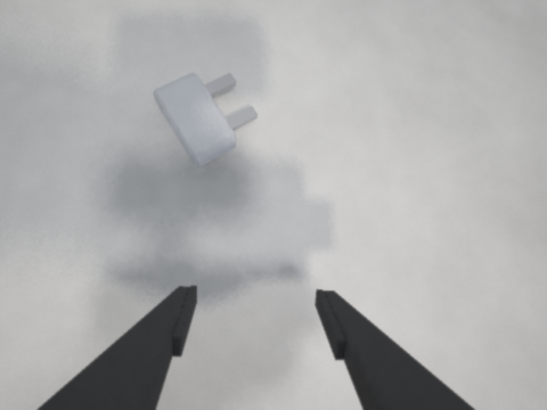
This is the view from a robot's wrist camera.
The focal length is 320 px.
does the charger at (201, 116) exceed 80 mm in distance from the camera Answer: Yes
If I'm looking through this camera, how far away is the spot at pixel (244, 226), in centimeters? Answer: 16.6 cm
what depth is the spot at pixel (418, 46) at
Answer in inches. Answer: 8.4 in
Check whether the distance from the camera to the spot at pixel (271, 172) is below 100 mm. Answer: No
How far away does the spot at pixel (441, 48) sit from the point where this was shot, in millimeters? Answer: 215 mm
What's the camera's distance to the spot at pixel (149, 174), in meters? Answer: 0.162 m
